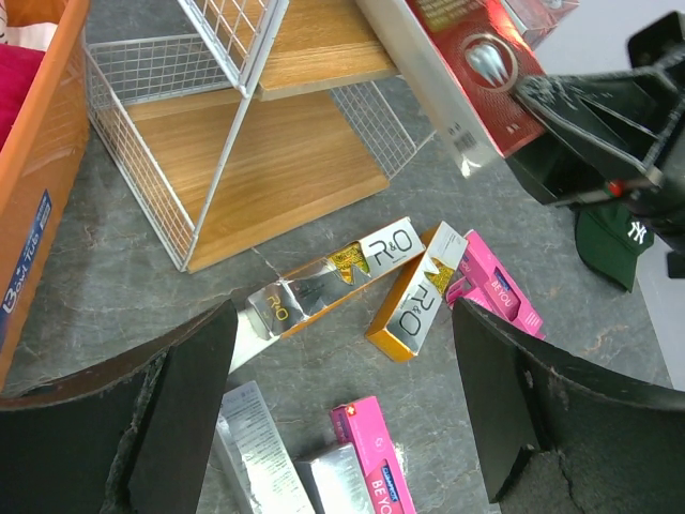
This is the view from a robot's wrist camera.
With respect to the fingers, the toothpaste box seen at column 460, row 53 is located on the right.
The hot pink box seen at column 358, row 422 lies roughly 27.4 cm from the fingertips.
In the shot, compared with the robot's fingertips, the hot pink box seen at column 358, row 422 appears lower.
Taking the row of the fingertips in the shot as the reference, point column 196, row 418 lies below it.
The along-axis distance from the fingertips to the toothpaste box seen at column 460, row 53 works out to 15.0 cm.
